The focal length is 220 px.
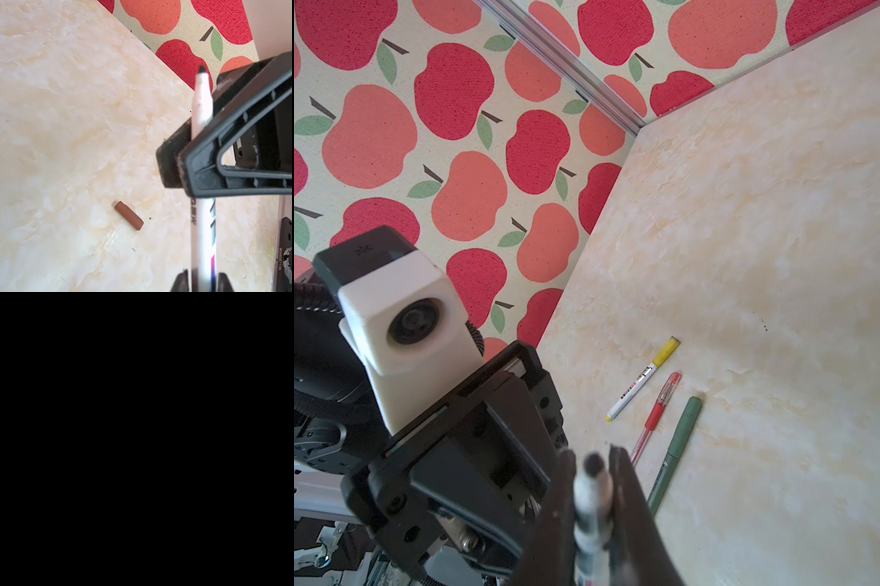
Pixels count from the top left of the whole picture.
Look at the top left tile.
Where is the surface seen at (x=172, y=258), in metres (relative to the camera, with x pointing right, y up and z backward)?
(0.036, -0.139, -0.293)

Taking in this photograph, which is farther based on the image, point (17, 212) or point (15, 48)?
point (15, 48)

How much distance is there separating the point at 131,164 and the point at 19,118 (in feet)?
0.48

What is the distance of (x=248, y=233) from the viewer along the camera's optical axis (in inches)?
14.26

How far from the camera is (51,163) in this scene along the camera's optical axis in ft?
1.02

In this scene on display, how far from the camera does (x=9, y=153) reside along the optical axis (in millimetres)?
300

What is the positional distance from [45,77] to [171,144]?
350 millimetres

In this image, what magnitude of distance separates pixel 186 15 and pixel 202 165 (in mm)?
570

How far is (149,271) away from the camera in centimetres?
27.4

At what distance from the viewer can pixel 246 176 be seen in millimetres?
80

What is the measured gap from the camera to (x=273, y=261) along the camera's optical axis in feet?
1.15

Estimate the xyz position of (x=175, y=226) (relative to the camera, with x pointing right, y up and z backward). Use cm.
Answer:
(4.4, -11.0, -32.1)

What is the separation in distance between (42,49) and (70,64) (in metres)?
0.04

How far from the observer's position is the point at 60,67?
414mm

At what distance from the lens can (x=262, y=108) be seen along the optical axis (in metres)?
0.08

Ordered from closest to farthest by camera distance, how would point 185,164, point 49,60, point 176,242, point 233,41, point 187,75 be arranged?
point 185,164 → point 176,242 → point 49,60 → point 233,41 → point 187,75

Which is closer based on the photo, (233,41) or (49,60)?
(49,60)

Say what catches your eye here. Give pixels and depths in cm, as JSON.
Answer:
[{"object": "white pen", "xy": [202, 236], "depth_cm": 8.2}]
